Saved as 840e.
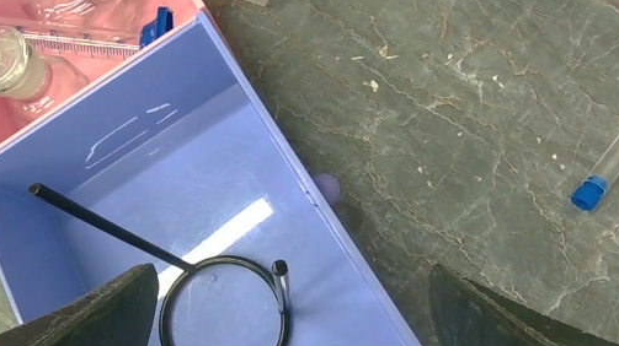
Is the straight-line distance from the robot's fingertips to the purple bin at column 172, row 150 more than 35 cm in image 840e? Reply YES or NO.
NO
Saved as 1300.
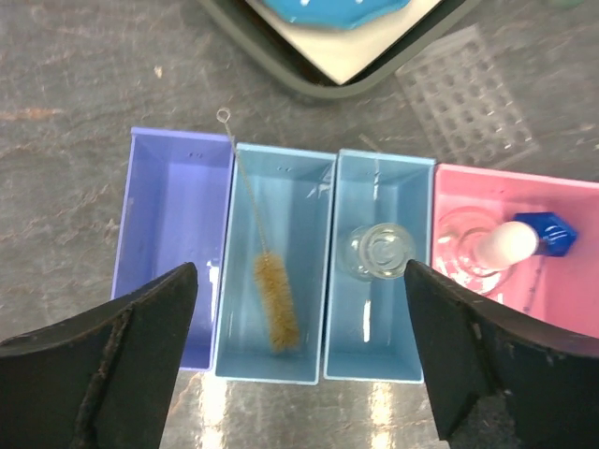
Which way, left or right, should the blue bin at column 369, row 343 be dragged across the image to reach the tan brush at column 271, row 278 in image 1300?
Left
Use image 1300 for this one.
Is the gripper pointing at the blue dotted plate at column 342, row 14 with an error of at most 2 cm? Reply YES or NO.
NO
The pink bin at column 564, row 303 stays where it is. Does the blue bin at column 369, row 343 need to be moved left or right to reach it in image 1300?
Right
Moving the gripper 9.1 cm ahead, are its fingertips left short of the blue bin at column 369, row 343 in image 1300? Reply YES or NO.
NO
